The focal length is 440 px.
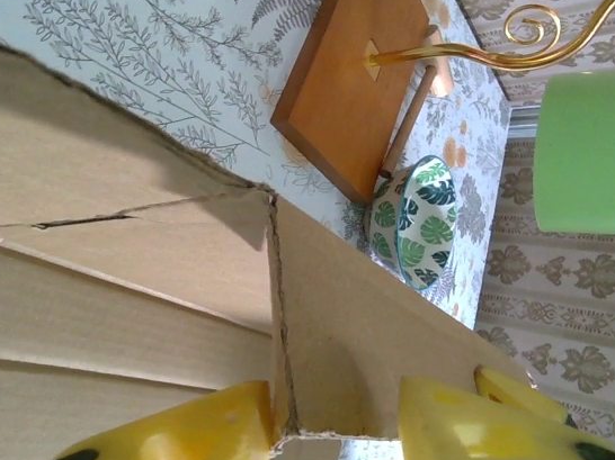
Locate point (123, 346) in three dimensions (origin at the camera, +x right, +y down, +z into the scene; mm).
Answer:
(-98, 63, 237)

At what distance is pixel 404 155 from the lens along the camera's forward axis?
0.457 m

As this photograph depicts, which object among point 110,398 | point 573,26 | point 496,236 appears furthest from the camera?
point 496,236

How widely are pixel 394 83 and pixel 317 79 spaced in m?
0.112

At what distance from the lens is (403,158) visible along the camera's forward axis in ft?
1.493

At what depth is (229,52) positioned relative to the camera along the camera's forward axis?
0.278m

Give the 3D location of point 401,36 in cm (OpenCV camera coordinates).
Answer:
(8.7, -17.8, 40.1)

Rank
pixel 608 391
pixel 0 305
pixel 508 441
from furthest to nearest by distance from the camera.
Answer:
pixel 608 391 → pixel 0 305 → pixel 508 441

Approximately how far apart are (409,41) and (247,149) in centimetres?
21.9

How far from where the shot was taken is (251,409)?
0.080 metres

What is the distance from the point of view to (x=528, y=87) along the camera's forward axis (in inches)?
26.97

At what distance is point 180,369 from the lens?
0.265 m

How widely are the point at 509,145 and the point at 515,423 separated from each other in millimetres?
797

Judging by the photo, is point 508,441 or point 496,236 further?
point 496,236

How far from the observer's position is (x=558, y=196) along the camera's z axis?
20.4cm

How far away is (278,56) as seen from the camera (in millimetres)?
311

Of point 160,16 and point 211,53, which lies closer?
point 160,16

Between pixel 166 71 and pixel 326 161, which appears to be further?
pixel 326 161

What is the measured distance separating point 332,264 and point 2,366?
0.175m

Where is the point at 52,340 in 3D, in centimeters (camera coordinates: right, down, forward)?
(-12.0, 5.2, 21.0)

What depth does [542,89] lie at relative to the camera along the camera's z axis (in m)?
0.680

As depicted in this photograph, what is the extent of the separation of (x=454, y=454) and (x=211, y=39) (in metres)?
0.263

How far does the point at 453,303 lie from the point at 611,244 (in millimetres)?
265
